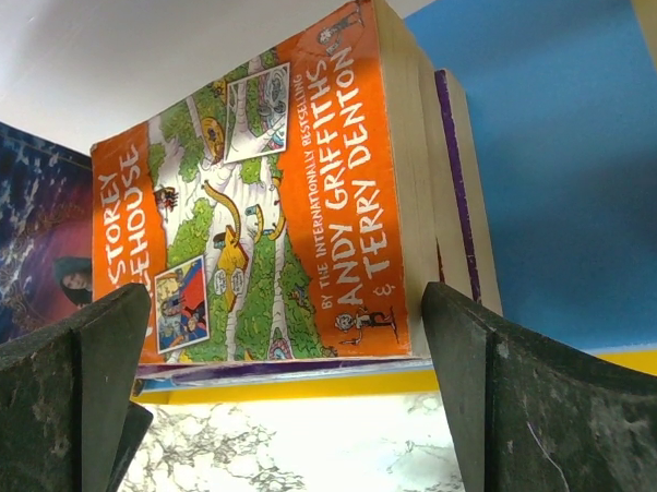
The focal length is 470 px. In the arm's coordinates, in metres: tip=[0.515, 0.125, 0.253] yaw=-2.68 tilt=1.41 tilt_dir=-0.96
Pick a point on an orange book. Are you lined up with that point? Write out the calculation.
Orange book: pixel (263, 189)
Spot straight below the gripper: (321, 306)
Offset right in the image ≈ -0.021 m
Offset up in the image ≈ 0.052 m
Image right, in the arm's axes = (cos(yaw), sin(yaw)) = (cos(-2.68), sin(-2.68)) = (-0.895, -0.445)
Image up, in the arm's axes = (-sin(yaw), cos(yaw)) = (0.445, -0.895)
Move = offset right × image right + offset up × image up = -0.021 × (-0.895, -0.445) + 0.052 × (0.445, -0.895) = (0.042, -0.037) m
New position = tip + move = (0.515, 0.125) + (0.042, -0.037) = (0.557, 0.088) m
Distance to move = √(0.042² + (-0.037)²) = 0.056 m
Lined up (within 0.02 m)? 0.056 ≥ 0.02, so no
